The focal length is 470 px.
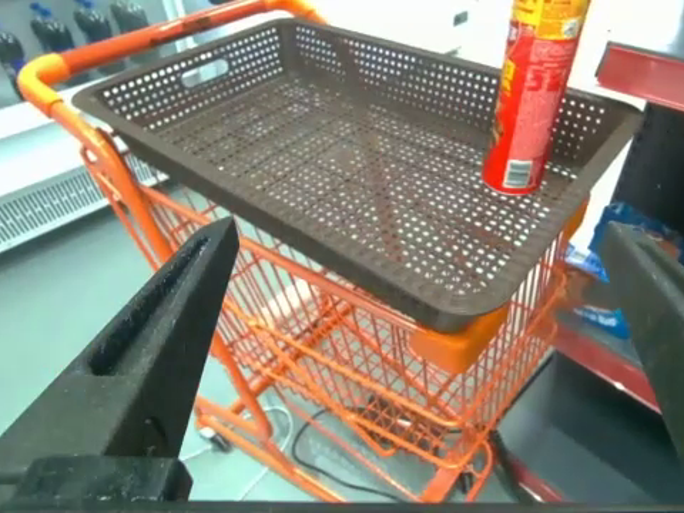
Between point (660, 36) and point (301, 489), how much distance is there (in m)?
0.949

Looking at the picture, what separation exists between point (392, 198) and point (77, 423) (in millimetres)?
437

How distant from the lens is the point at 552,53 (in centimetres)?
37.2

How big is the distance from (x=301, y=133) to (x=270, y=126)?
0.151 ft

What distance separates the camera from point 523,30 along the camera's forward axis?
1.221ft

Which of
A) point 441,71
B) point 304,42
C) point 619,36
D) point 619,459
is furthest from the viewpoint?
point 619,459

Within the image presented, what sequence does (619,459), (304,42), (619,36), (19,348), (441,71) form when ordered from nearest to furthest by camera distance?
1. (619,36)
2. (441,71)
3. (304,42)
4. (619,459)
5. (19,348)

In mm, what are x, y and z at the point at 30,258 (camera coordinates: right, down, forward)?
(-1017, 8, 1608)

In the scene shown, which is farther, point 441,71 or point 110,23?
point 110,23

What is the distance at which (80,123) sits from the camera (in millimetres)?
512

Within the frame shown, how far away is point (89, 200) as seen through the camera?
5.422 feet

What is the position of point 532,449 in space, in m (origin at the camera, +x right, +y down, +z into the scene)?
(0.411, 0.418, 0.967)

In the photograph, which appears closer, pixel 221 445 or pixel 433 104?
pixel 433 104

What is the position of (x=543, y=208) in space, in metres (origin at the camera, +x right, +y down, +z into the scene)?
(0.206, -0.049, 0.461)

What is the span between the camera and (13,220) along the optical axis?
1.548 metres

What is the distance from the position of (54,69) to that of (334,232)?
427mm

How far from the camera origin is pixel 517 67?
15.41 inches

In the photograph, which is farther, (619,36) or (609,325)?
(609,325)

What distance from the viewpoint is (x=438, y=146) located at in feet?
1.842

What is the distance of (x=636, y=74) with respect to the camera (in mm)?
437

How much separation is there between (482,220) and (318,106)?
0.311m

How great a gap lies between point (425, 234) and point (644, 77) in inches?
10.48

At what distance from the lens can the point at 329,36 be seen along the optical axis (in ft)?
2.200
